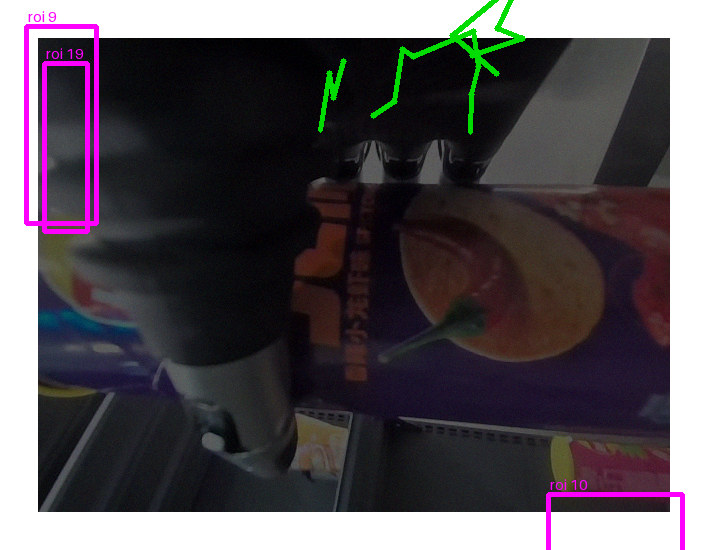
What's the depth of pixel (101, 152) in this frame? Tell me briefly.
The camera sees pixel (101, 152) at a depth of 4 cm.
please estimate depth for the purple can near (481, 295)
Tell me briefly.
The purple can near (481, 295) sits 8 cm from the camera.
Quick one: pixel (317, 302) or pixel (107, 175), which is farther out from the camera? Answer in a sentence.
From the camera's viewpoint, the farther of pixel (107, 175) and pixel (317, 302) is pixel (317, 302).
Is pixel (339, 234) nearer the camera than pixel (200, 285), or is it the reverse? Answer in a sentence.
Between pixel (339, 234) and pixel (200, 285), the one more in the foreground is pixel (200, 285).
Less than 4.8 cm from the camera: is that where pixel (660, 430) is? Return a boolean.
False
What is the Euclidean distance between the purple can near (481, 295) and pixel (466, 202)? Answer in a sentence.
Measured point to point, the purple can near (481, 295) and pixel (466, 202) are 3 cm apart.
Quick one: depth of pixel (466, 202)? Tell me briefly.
The distance from the camera to pixel (466, 202) is 9 cm.
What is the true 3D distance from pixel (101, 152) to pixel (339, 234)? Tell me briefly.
As the crow flies, pixel (101, 152) to pixel (339, 234) is 5 cm.
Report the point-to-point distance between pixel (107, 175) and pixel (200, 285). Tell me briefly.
Pixel (107, 175) and pixel (200, 285) sit about 2 cm from each other.
